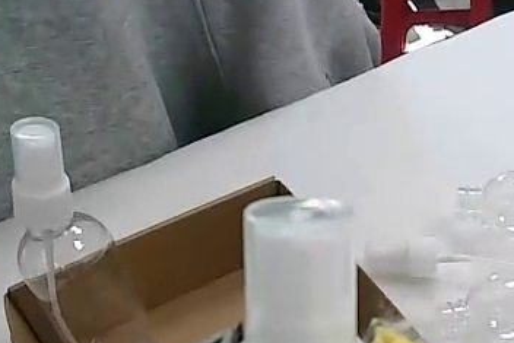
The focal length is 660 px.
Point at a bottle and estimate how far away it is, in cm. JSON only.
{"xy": [67, 264], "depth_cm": 28.8}
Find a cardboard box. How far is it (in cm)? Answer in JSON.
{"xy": [181, 261], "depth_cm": 36.4}
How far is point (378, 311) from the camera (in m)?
0.311
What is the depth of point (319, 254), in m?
0.110
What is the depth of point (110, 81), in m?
0.452
